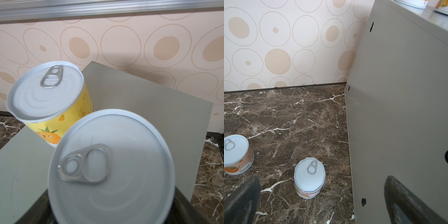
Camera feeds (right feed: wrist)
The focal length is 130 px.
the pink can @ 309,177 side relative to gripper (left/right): left
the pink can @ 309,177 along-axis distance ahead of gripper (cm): 13.6
